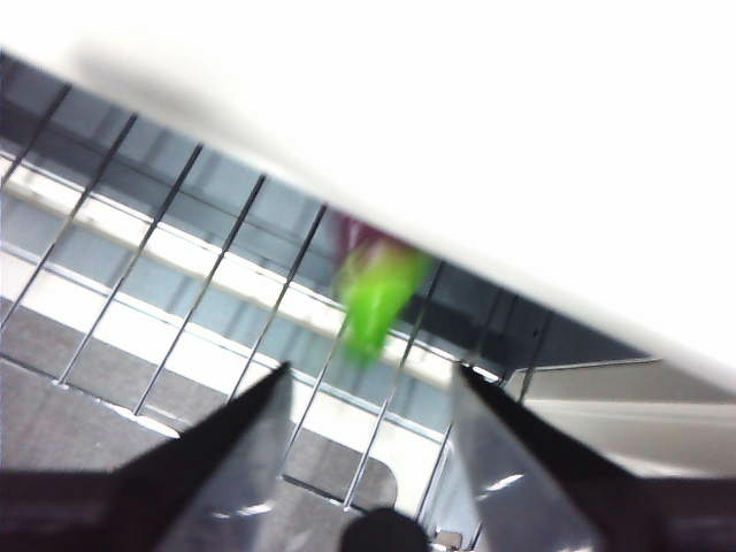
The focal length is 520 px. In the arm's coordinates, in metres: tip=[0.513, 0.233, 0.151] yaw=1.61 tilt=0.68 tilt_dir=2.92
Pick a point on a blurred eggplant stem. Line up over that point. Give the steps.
Blurred eggplant stem: at (374, 293)
Spot straight below the gripper: (323, 410)
Error right in the image: about 0.003 m
Error up in the image: about 0.033 m
Image right, in the arm's axes = (cos(yaw), sin(yaw)) = (cos(1.61), sin(1.61)) = (-0.039, 0.999)
Image up, in the arm's axes = (-sin(yaw), cos(yaw)) = (-0.999, -0.039)
Move = error right * image right + error up * image up = 0.003 * (-0.039, 0.999) + 0.033 * (-0.999, -0.039) = (-0.033, 0.002) m
New position = tip + move = (0.513, 0.233) + (-0.033, 0.002) = (0.480, 0.235) m
Distance to move = sqrt((-0.033)^2 + 0.002^2) = 0.033 m
Already lined up (within 0.02 m)? 0.033 >= 0.02, so no
